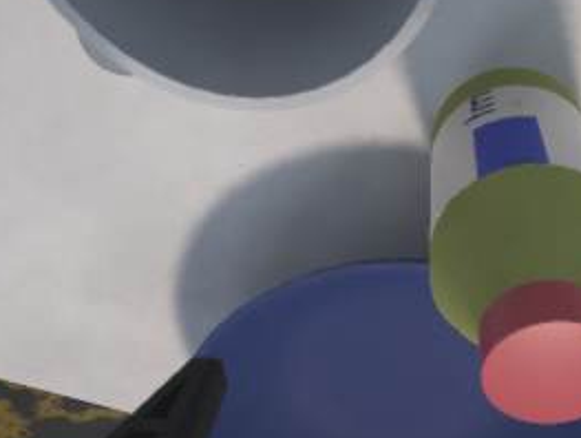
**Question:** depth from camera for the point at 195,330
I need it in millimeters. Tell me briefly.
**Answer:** About 290 mm from the camera.

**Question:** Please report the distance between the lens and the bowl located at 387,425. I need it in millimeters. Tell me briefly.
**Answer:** It's 299 mm away.

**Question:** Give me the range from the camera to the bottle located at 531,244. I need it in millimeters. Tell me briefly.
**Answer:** Its depth is about 136 mm.

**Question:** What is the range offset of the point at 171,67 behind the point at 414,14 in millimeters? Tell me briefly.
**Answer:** By about 22 mm.

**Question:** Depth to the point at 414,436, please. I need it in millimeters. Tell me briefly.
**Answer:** Roughly 300 mm from the viewpoint.

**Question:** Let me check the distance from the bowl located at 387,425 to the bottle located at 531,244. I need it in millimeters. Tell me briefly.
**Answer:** About 186 mm.

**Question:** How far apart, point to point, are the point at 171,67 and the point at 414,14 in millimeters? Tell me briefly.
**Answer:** Close to 53 mm.

